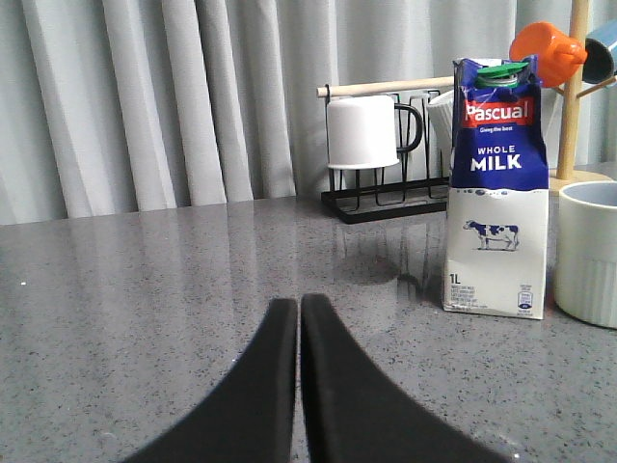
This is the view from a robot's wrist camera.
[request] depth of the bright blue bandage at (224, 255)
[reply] Not in this picture.
[request] which of the spot at (391, 249) and the cup at (588, 254) does the camera see from farther away
[reply] The spot at (391, 249).
[request] How far into the scene is the rack at (387, 199), counting from the camera?
[reply] 710 millimeters.
[request] Where in the image do you see the milk, and how far from the camera (in mm)?
[reply] (496, 193), 356 millimeters
